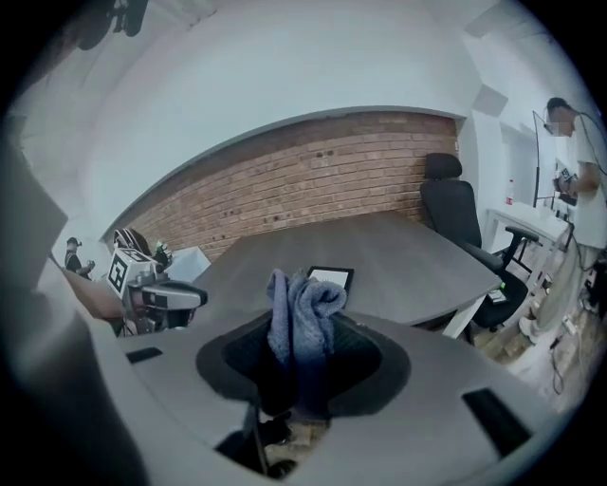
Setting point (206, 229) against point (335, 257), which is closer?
point (335, 257)

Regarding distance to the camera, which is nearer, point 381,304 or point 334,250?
point 381,304

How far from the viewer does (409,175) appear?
79.4 cm

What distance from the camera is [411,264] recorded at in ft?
1.31

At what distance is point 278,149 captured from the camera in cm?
81.9

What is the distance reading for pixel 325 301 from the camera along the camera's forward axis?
9.4 centimetres

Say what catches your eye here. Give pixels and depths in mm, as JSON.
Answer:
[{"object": "cloth", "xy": [306, 298], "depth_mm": 89}]

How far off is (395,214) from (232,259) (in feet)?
3.36

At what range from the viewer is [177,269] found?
0.90 meters

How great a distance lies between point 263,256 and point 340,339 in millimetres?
650

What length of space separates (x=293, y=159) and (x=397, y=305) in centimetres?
91.3

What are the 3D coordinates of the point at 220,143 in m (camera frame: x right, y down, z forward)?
(-0.496, -0.593, 0.708)

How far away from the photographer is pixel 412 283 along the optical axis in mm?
333

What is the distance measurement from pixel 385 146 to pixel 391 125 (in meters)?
0.15

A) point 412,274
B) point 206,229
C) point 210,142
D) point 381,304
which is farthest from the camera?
point 206,229

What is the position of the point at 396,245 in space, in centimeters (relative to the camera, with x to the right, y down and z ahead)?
(38.6, 1.9, 51.8)

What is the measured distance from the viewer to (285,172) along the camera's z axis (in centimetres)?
87.8

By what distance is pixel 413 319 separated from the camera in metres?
0.24
